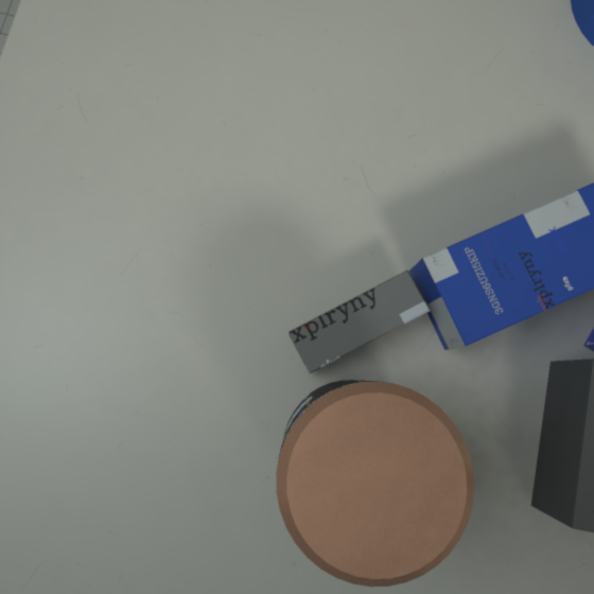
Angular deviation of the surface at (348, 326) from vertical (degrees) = 90
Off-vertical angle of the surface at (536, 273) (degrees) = 90
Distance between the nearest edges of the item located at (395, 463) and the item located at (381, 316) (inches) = 0.4
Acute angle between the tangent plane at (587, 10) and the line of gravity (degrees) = 0
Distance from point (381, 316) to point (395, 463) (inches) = 4.1
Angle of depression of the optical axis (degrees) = 82
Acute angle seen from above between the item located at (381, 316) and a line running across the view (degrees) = 28
